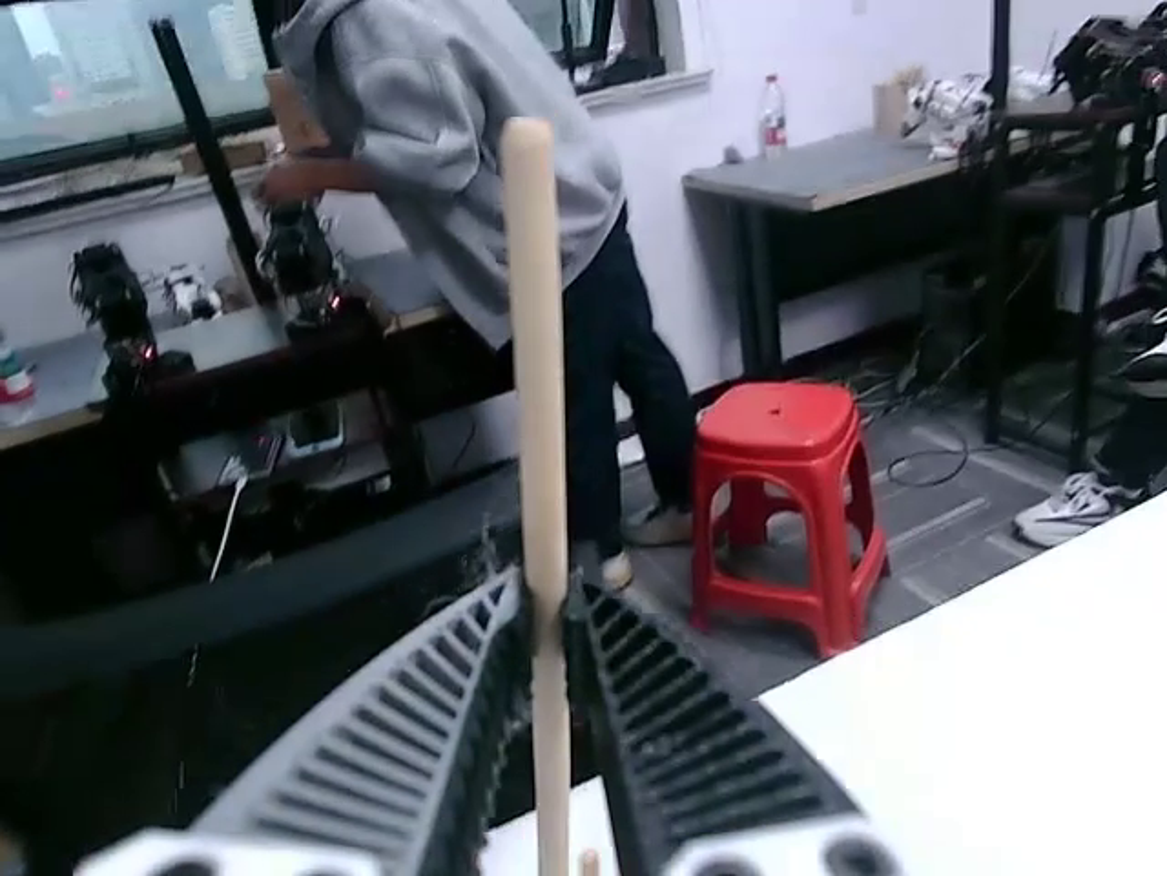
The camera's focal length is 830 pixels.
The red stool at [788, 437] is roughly 37.3 centimetres across.
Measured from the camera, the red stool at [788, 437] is 153.9 centimetres away.
